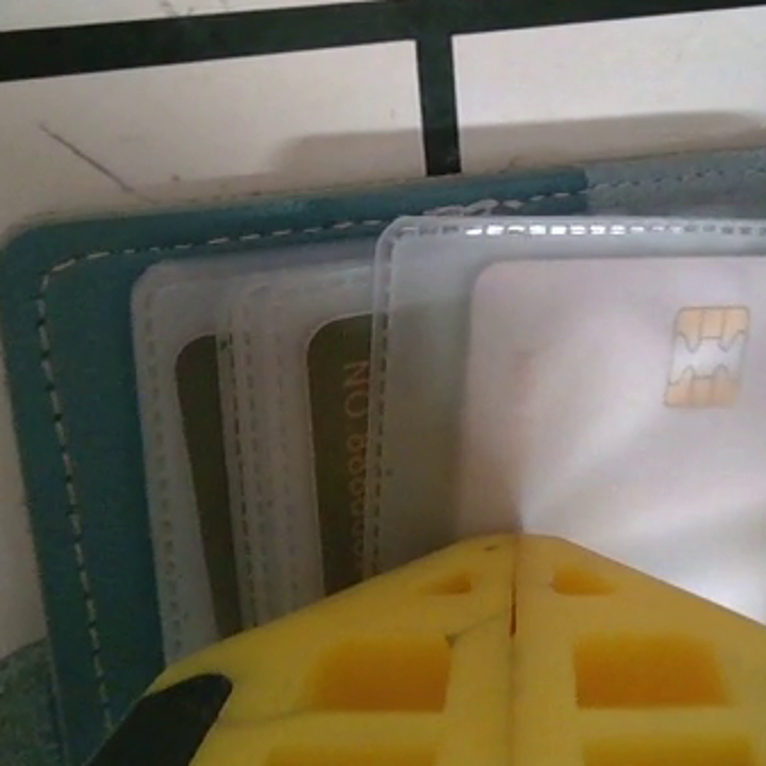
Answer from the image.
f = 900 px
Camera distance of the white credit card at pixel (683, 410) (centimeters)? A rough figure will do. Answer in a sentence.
The estimated depth of the white credit card at pixel (683, 410) from the camera is 10 centimetres.
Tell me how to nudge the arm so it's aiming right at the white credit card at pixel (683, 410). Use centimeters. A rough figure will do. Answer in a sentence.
In the plane perpendicular to the gripper's axis, the tool must move to align with the white credit card at pixel (683, 410) by 2 centimetres right and 1 centimetre up.
